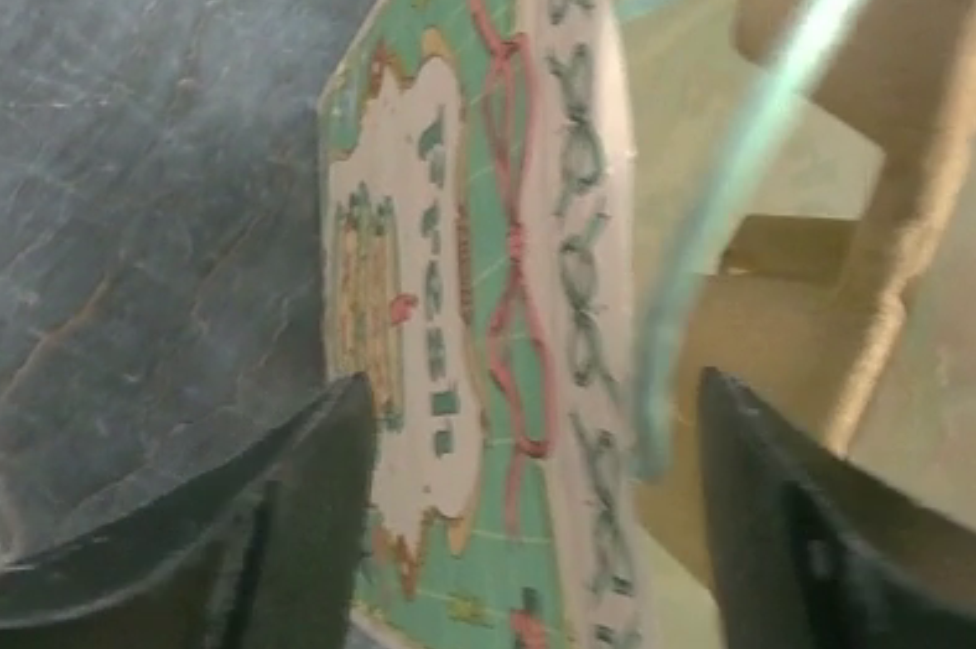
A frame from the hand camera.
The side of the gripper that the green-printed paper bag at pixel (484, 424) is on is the left.
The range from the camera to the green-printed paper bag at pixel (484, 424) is 20.1cm.
